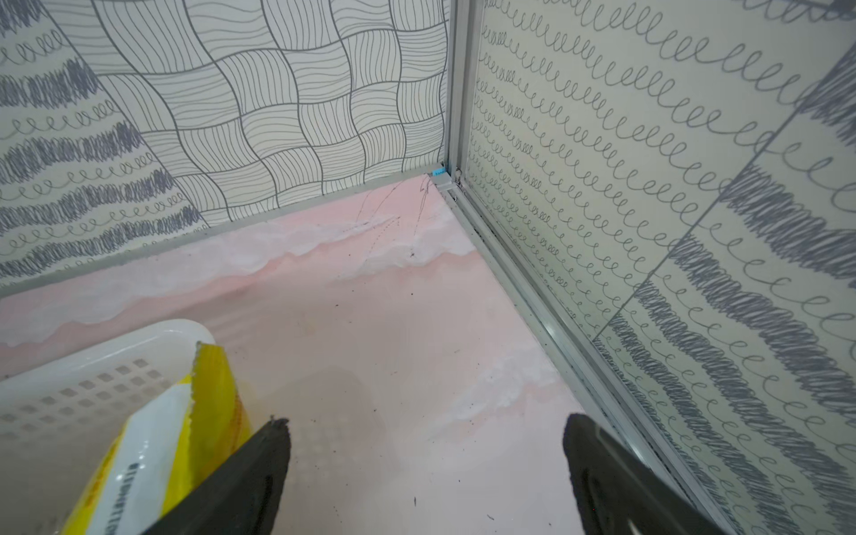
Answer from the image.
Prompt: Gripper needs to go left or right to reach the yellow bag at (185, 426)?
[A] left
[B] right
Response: A

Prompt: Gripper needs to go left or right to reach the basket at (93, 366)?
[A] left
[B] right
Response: A

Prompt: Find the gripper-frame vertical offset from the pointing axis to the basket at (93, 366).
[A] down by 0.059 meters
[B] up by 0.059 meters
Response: A

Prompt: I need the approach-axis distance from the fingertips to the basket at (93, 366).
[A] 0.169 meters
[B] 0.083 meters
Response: B

